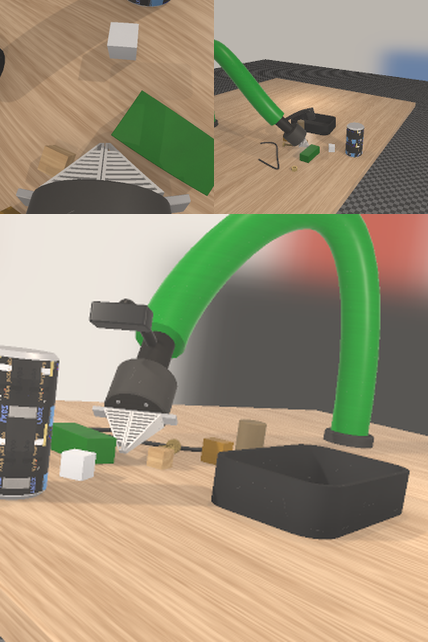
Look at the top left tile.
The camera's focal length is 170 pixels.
How far away does the cube at x=55, y=159 sit from the point where this was shot?
A: 8.3 centimeters
B: 30.8 centimeters
C: 19.8 centimeters
D: 12.8 centimeters
-> D
If I'm looking through this camera, how far away is the block at x=172, y=143?
A: 20.4 centimeters
B: 11.2 centimeters
C: 37.0 centimeters
-> B
What is the distance between the camera and point x=173, y=85?
A: 14.8 centimeters
B: 25.6 centimeters
C: 8.5 centimeters
-> A
Estimate the distance from the camera to point x=201, y=102.
A: 39.1 centimeters
B: 14.2 centimeters
C: 8.6 centimeters
D: 23.6 centimeters
-> B
Guess how far point x=189, y=18 is from the lens.
A: 15.8 centimeters
B: 31.5 centimeters
C: 62.7 centimeters
D: 7.9 centimeters
-> A
dist point x=189, y=18 to the block at x=172, y=143?
A: 6.6 centimeters
B: 13.7 centimeters
-> B
What's the z-distance of point x=2, y=158 from the camera?
A: 24.8 centimeters
B: 6.2 centimeters
C: 9.8 centimeters
D: 15.6 centimeters
-> D
What depth does the camera see point x=111, y=13 at?
A: 3.5 centimeters
B: 7.7 centimeters
C: 16.9 centimeters
D: 1.6 centimeters
-> C
